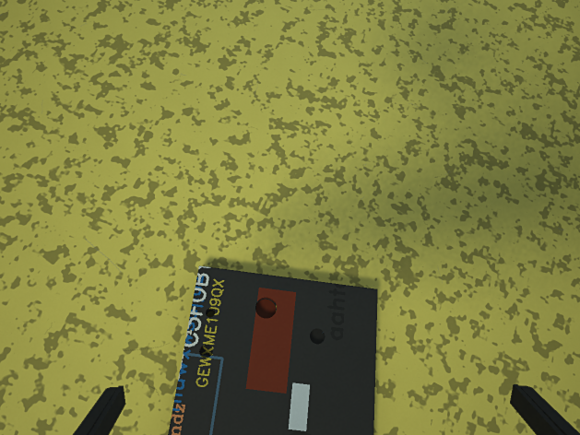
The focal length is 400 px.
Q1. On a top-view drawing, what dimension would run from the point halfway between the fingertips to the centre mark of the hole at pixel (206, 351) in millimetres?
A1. 41 mm

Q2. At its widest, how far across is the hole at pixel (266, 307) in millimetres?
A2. 11 mm

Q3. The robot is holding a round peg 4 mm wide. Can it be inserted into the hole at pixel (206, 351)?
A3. yes

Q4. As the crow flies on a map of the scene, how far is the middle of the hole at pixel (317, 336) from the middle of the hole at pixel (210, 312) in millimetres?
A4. 54 mm

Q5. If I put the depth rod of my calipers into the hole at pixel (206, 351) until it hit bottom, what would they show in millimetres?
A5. 4 mm

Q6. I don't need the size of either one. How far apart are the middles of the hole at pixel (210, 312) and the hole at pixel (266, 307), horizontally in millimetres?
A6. 28 mm

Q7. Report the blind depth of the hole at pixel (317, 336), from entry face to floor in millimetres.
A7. 3 mm

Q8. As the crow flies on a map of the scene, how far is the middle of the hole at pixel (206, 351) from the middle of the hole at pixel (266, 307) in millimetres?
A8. 36 mm

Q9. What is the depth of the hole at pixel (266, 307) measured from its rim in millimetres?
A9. 6 mm

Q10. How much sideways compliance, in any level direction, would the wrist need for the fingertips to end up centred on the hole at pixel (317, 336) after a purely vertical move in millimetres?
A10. 29 mm

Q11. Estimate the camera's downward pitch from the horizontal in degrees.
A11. 67°

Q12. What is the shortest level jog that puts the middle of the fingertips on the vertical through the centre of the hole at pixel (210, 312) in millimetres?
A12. 51 mm

